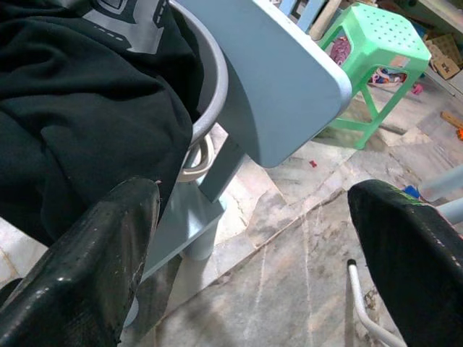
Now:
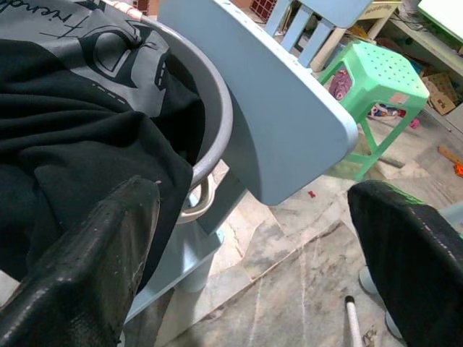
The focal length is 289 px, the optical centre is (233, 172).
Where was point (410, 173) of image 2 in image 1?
[412, 140]
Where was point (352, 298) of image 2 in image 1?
[354, 261]
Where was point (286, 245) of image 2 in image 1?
[288, 213]
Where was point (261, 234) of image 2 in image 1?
[264, 204]
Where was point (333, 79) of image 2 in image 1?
[332, 47]
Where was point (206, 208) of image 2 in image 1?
[207, 169]
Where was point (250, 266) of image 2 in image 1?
[254, 234]
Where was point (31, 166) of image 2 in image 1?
[37, 128]
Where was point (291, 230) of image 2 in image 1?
[293, 199]
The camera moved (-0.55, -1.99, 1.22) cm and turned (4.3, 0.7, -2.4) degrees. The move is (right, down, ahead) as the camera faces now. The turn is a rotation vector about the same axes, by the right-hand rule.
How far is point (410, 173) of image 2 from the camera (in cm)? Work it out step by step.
Same point in image 1: (412, 140)
Lens distortion: small
With the camera's turn undone = (412, 140) rotated by (-4.3, -0.7, 2.4) degrees = (407, 169)
Shift in y = 169 - 173 = -4 px, too small to triangulate
Depth by eye ≈ 118.6 cm
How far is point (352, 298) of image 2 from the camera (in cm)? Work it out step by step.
Same point in image 1: (354, 261)
Lens distortion: small
With the camera's turn undone = (354, 261) rotated by (-4.3, -0.7, 2.4) degrees = (349, 290)
Shift in y = 290 - 298 = -8 px, too small to triangulate
Depth by eye ≈ 83.6 cm
